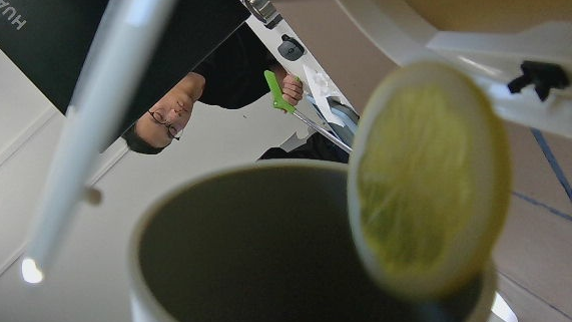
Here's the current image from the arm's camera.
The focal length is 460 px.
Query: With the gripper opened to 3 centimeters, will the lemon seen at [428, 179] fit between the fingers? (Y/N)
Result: N.
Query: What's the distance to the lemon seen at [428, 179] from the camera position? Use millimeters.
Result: Roughly 131 millimeters.
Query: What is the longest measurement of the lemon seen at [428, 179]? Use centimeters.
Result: Roughly 7.1 centimeters.
